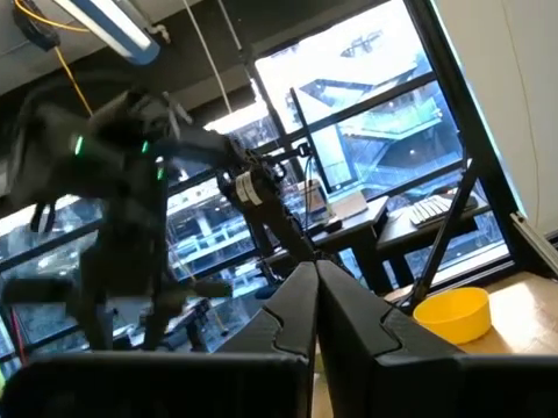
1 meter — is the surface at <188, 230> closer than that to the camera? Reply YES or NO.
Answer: NO
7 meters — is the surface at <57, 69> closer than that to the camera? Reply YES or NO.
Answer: YES
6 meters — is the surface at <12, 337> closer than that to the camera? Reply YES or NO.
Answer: YES
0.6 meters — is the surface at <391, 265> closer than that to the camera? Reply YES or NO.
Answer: NO
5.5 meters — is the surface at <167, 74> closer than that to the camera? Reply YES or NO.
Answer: YES
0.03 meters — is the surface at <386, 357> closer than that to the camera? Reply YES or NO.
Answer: NO
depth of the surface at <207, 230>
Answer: 3.34 meters
